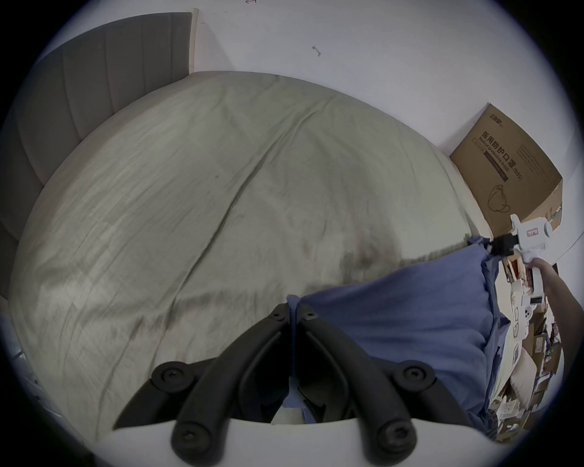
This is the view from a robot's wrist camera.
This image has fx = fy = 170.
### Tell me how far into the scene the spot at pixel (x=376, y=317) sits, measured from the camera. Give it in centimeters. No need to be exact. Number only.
14

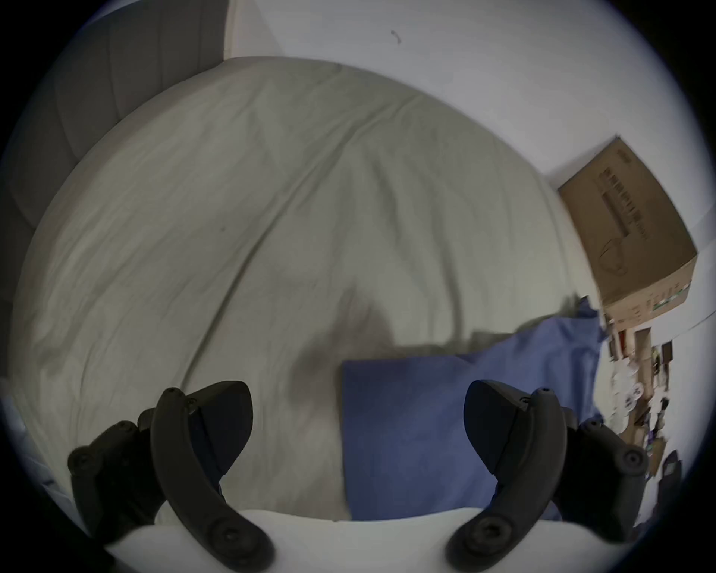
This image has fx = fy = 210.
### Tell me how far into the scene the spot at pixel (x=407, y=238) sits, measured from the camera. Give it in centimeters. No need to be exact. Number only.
18

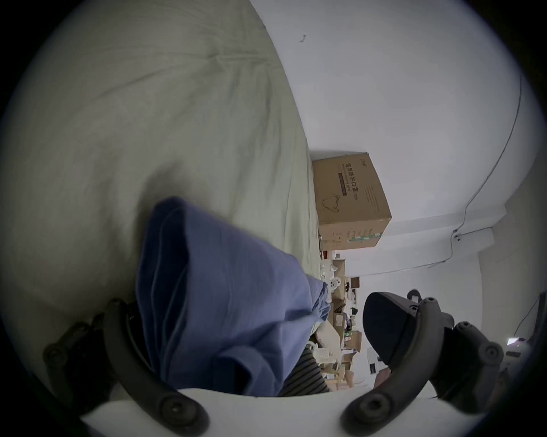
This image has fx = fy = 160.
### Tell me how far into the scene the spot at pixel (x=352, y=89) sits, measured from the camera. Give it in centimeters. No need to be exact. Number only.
70

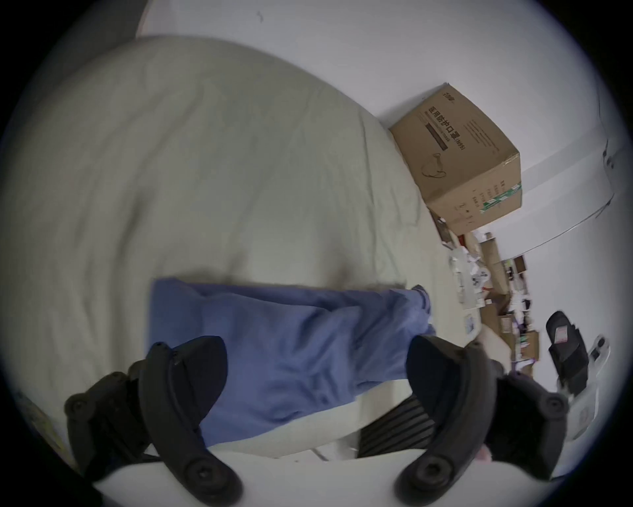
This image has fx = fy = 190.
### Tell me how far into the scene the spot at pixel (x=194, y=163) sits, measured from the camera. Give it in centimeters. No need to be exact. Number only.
19

